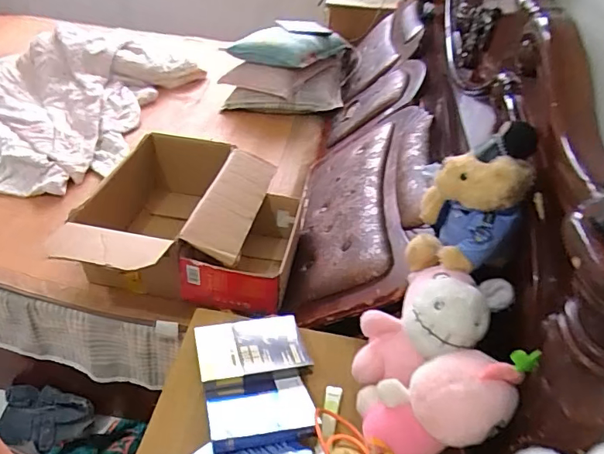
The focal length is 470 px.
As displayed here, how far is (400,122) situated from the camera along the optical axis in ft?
4.259

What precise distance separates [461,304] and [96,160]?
46.16 inches

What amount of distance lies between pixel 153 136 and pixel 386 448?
98.7 cm

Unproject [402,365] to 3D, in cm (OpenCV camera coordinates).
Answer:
(14.4, 20.3, 70.0)

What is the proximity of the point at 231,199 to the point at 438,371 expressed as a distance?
2.012 ft

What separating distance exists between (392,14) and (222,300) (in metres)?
1.639

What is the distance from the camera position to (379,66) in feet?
5.734

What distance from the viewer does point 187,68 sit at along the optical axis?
1952 mm

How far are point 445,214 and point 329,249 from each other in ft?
0.866

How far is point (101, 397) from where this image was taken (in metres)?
1.176

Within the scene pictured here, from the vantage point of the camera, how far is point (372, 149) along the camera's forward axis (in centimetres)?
121.4

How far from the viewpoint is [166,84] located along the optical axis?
1930mm

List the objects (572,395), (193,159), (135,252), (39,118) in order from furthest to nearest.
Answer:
1. (39,118)
2. (193,159)
3. (135,252)
4. (572,395)

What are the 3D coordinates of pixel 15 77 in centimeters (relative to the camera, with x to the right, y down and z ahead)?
(-107.3, -55.9, 167.7)

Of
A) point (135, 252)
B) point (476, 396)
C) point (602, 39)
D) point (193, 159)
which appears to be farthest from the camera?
point (193, 159)

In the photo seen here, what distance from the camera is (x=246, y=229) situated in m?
0.994

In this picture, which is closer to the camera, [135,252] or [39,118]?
[135,252]

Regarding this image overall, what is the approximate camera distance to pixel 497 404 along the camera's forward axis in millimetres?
579

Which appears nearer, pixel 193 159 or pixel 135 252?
pixel 135 252

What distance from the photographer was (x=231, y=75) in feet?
5.763

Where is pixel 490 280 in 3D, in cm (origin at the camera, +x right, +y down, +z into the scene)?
(27.7, 8.1, 73.2)

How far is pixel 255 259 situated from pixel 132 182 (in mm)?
426

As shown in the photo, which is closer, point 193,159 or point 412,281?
point 412,281
